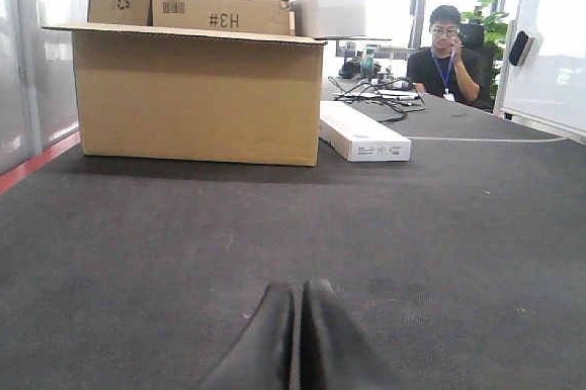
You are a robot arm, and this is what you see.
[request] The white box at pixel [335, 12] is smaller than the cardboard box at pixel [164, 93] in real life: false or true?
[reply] True.
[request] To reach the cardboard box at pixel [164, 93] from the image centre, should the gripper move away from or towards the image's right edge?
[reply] Away from.
